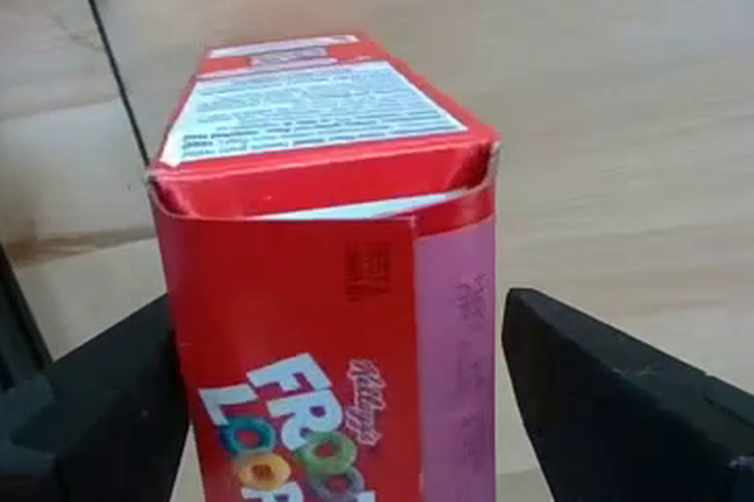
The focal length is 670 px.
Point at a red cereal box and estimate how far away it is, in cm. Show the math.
Position in the image: (322, 175)
Opposite edges: (170, 303), (494, 303)
Size in the image = 494 − 170 = 324 px
True size ≈ 3.8 cm
Depth = focal length × true size ÷ size in the image = 670 × 3.8 ÷ 324 = 7.9 cm
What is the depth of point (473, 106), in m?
0.20
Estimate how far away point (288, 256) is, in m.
0.07
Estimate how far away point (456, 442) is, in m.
0.08
